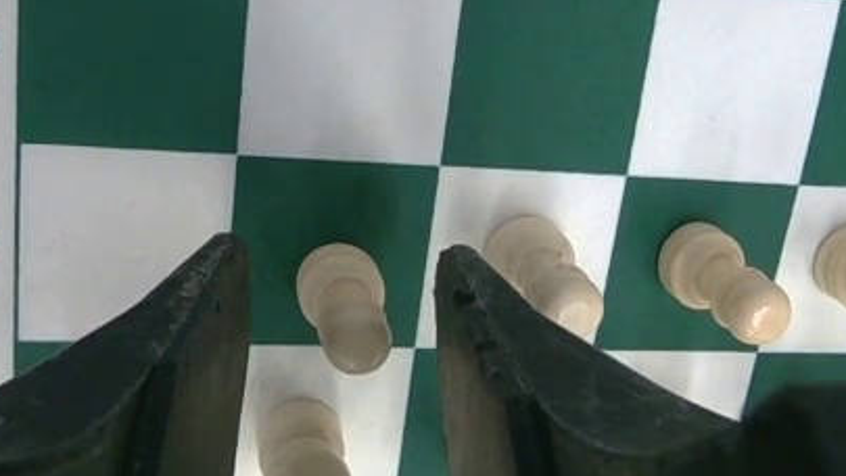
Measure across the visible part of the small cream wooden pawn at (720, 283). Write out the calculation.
Physical span ~ 2.7 cm
Edges: (671, 234), (776, 339)
Apparent span = sqrt((776 - 671)**2 + (339 - 234)**2) = 148 px
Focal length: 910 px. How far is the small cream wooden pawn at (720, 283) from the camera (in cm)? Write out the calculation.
Depth = focal length * physical span / apparent span = 910 * 2.7 / 148 = 16.6 cm
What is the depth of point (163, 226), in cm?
16.1
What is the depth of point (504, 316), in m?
0.104
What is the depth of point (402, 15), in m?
0.157
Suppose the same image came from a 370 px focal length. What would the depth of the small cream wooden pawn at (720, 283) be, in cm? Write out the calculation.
Depth = focal length * physical span / apparent span = 370 * 2.7 / 148 = 6.8 cm
